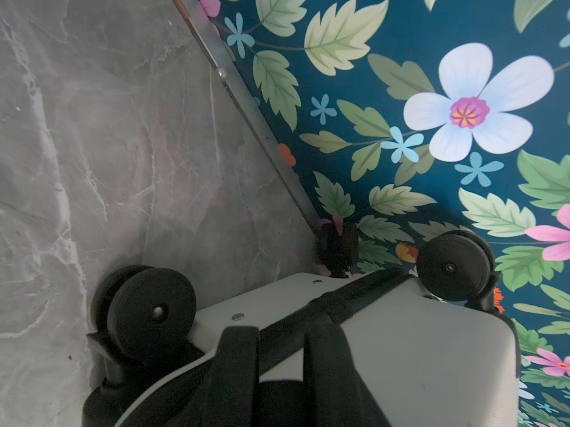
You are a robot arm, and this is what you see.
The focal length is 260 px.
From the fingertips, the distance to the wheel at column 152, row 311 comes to 12.7 centimetres.
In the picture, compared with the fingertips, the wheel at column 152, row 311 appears higher.
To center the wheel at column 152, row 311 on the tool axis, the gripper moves 9.2 centimetres to the left and 4.0 centimetres down.
